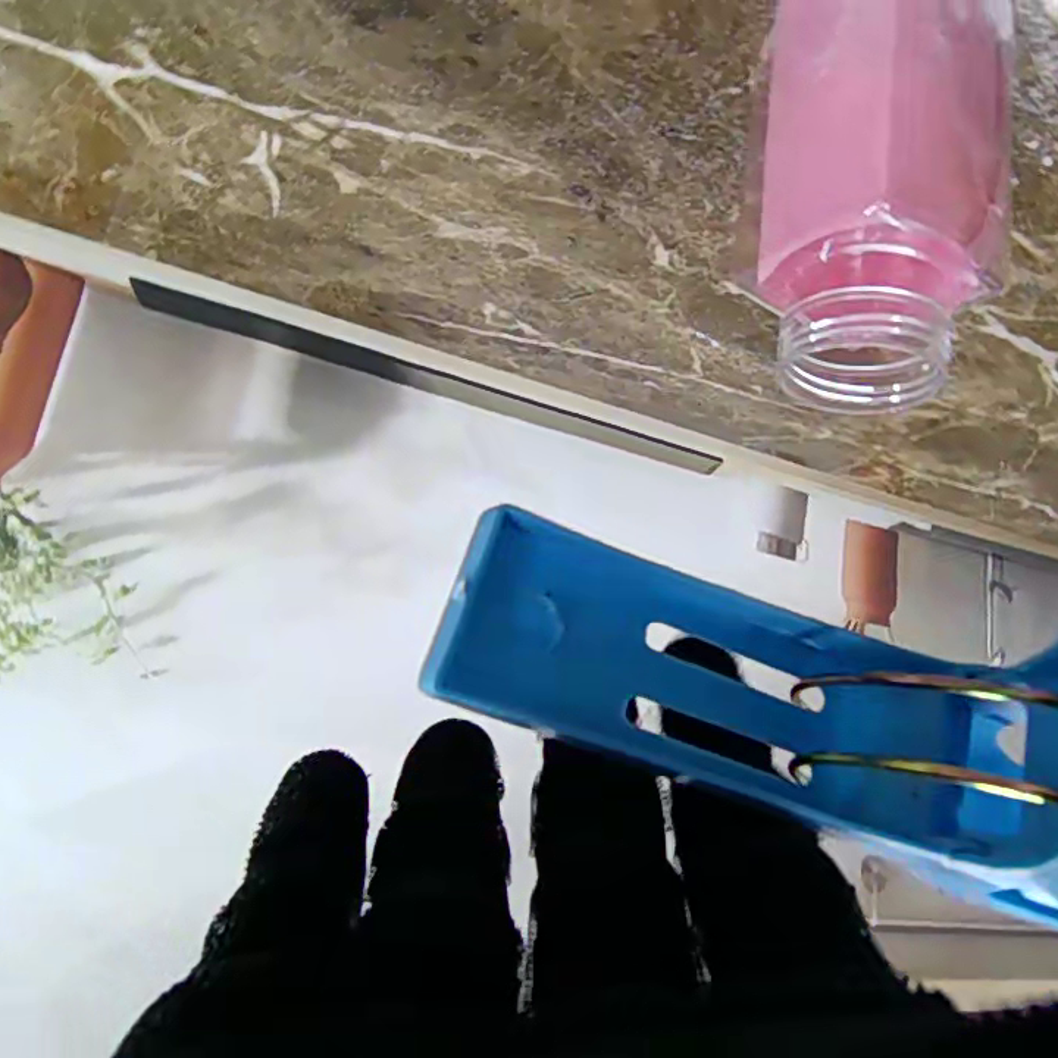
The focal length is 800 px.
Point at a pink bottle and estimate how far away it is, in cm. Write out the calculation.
Pixel: (888, 78)
Edge pixels: (759, 201), (1007, 208)
Size in the image = sqrt((1007 - 759)**2 + (208 - 201)**2) = 248 px
Real size ~ 7.1 cm
Depth = focal length * real size / size in the image = 800 * 7.1 / 248 = 22.9 cm
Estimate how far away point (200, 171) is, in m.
0.392
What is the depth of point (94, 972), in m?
0.478
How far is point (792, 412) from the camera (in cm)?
56.4
